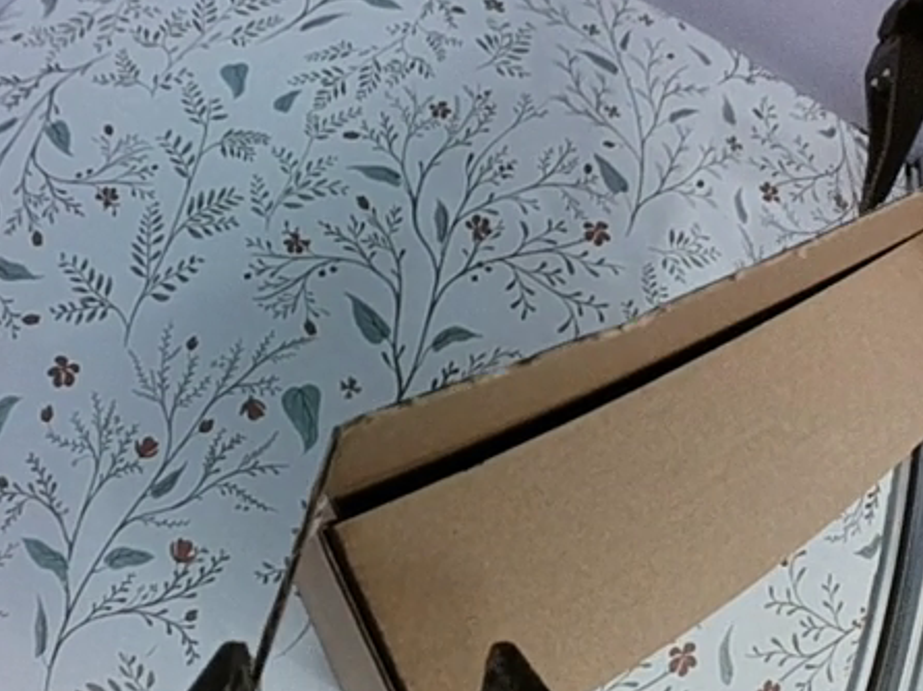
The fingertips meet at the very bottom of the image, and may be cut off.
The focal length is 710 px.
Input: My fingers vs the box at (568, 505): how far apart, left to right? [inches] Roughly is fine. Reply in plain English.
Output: The lateral shift required before the jaws line up with the box at (568, 505) is 2 in to the right.
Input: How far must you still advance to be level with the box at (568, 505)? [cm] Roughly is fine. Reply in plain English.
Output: Projected onto the approach axis, the distance from the fingertips to the box at (568, 505) comes to 6 cm.
